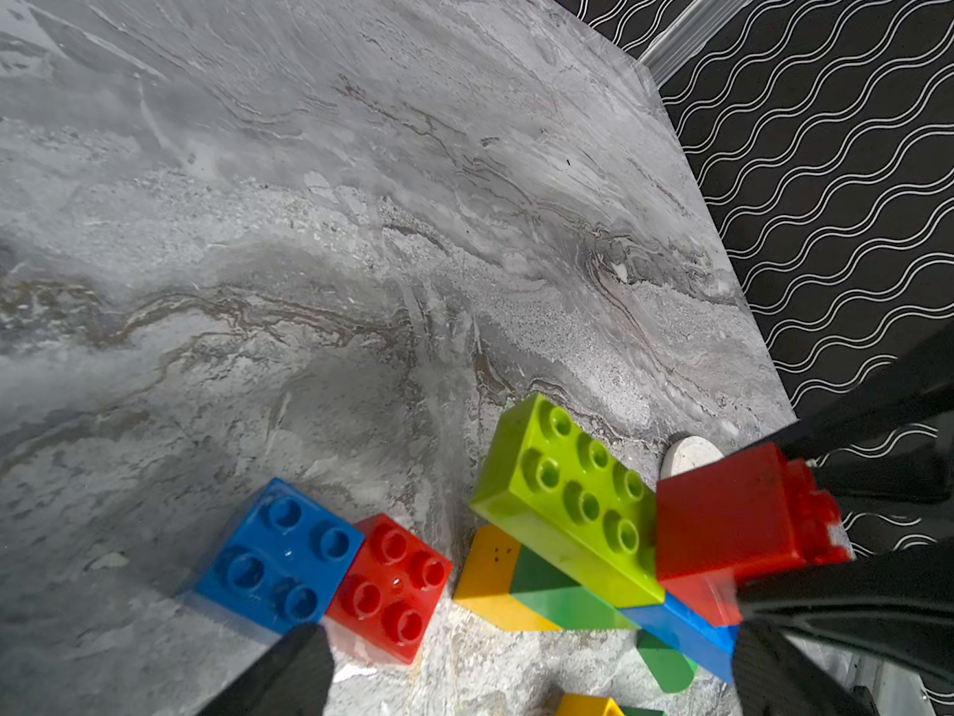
The lime green oblong brick at (558, 493): still ahead of the fingertips after they advance 6 centimeters in the direction they face? Format: JSON

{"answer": false}

Is the blue brick at (288, 553) positioned to the left or right of the gripper in this frame? Format: JSON

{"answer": "left"}

What forward advance puts the fingertips level with the blue brick at (288, 553) (centimeters)? Format: JSON

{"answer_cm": 3}

